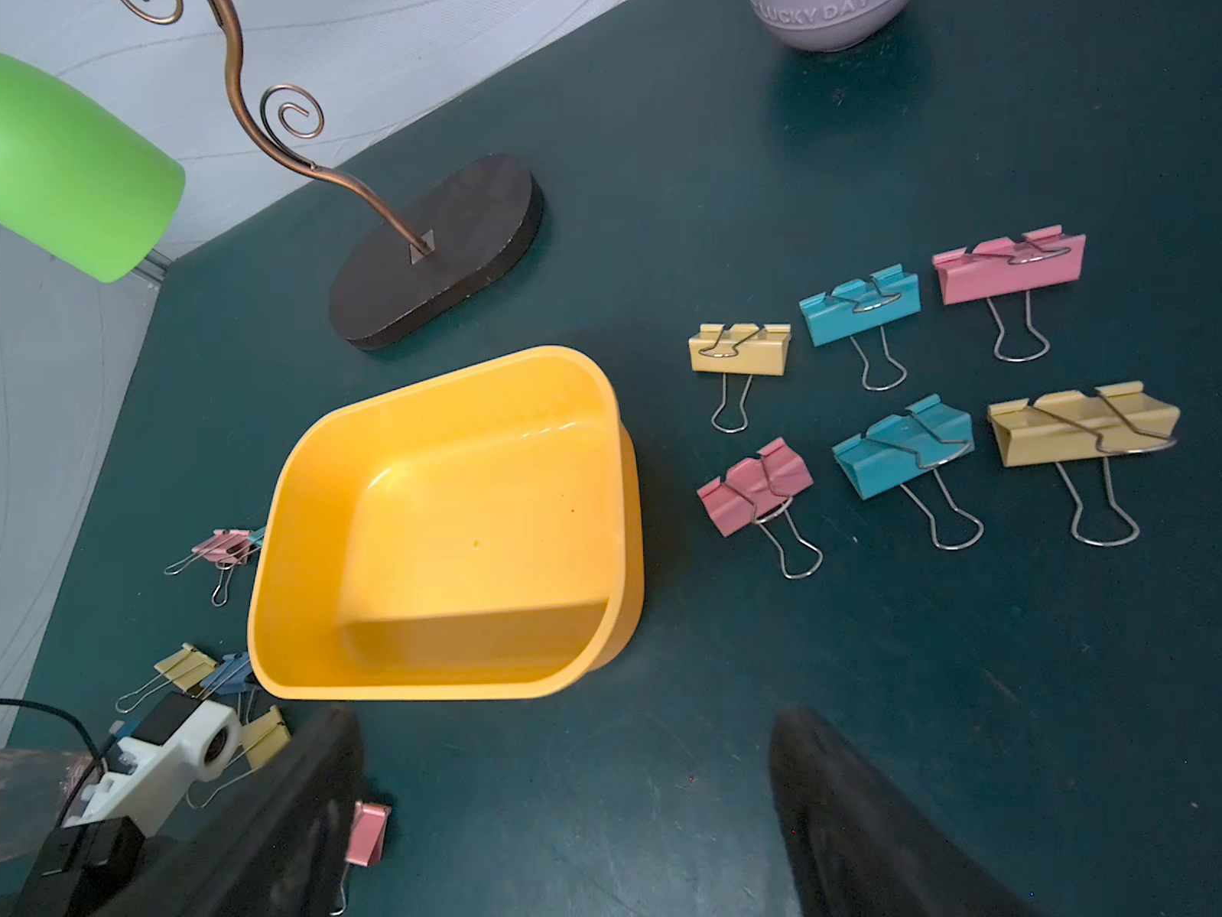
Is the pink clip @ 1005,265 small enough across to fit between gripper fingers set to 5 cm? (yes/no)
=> yes
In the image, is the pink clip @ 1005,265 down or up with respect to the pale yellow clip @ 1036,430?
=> up
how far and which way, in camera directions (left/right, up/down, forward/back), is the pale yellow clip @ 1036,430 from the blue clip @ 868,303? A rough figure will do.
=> right by 4 cm, down by 7 cm, back by 5 cm
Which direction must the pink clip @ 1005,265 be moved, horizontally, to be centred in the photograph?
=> left
